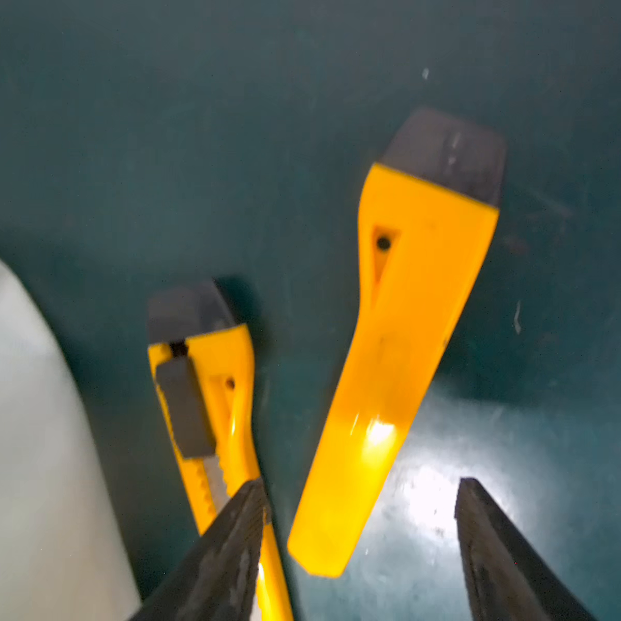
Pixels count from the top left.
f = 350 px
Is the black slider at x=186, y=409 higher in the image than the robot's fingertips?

yes

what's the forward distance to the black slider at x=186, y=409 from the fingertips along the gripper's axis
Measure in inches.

1.3

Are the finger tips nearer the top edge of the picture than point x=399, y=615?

yes

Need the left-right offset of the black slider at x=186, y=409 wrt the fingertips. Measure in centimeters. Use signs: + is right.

-5.9

